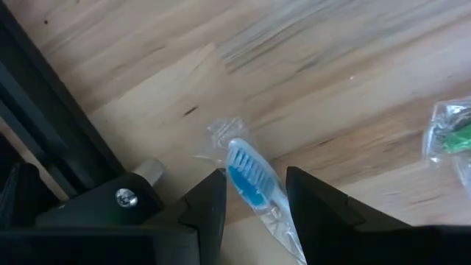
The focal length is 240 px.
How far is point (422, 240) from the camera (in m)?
0.039
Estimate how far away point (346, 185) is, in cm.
11.1
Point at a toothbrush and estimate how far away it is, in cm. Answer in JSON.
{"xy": [252, 174], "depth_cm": 10.5}
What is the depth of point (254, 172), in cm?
10.5
